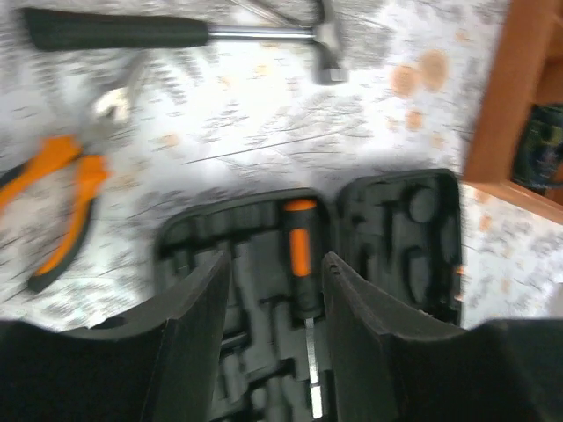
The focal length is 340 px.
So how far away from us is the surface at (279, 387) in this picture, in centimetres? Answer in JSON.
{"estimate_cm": 28.4}
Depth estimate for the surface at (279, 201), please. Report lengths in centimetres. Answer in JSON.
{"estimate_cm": 26.2}
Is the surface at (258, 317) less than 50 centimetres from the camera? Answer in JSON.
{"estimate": true}
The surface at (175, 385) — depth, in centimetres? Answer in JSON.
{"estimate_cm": 7.4}
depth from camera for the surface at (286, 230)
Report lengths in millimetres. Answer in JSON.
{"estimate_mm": 266}
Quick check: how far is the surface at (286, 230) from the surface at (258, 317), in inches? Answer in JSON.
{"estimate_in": 2.8}
